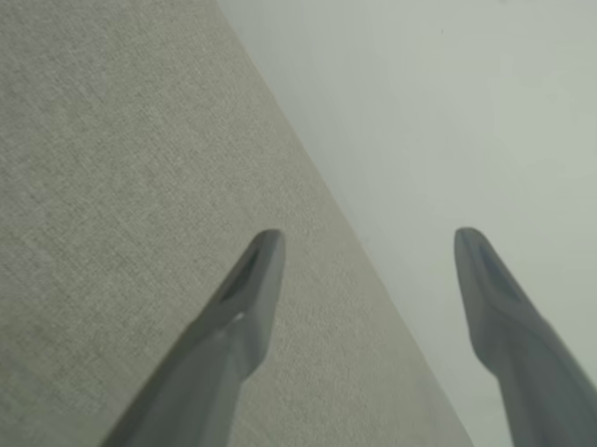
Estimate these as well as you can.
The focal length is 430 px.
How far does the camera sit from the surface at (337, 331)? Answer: 36.2cm
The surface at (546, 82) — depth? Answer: 50.6cm
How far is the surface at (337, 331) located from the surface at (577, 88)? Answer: 44.8cm
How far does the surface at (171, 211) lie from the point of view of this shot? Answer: 25.2cm
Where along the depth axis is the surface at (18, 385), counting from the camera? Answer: 16.9cm
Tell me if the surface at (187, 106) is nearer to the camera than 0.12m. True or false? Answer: false
